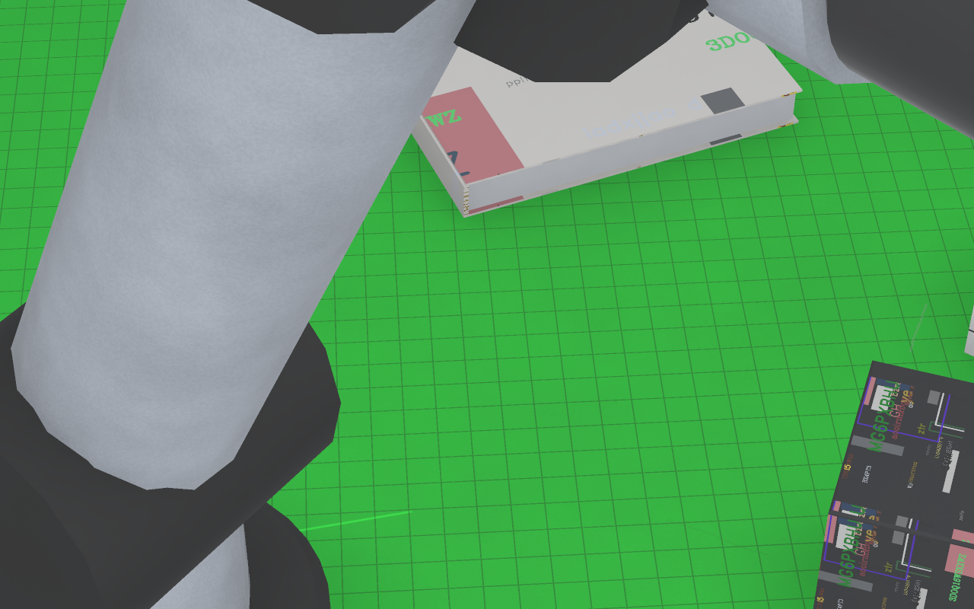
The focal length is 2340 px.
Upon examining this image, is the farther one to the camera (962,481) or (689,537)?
(689,537)

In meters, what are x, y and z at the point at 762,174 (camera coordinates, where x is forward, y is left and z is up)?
(0.882, -0.104, 0.049)

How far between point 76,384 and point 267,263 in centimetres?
8.3

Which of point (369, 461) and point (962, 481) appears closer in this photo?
point (962, 481)

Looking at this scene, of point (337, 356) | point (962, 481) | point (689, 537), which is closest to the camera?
point (962, 481)

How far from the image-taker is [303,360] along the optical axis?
62.8cm

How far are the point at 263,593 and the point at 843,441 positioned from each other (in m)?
0.21

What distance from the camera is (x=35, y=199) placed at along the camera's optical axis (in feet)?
2.86

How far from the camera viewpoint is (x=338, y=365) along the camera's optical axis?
0.81 m

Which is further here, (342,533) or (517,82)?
(517,82)

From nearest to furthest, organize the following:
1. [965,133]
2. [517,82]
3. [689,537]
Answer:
1. [965,133]
2. [689,537]
3. [517,82]

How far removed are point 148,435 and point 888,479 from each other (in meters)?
0.22

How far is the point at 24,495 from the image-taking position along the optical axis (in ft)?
1.91

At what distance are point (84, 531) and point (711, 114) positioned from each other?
1.229ft

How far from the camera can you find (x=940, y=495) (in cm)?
66.7

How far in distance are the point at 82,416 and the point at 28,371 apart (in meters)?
0.02

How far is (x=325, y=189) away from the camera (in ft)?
1.58

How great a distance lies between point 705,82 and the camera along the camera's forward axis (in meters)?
0.90

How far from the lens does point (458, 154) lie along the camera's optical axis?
86.5 cm

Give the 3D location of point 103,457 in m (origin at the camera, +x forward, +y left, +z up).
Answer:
(0.580, 0.095, -0.038)

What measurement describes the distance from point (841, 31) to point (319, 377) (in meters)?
0.27

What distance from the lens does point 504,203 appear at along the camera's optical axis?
0.87 metres

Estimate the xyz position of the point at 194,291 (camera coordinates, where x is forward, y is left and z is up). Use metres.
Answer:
(0.511, 0.064, 0.003)
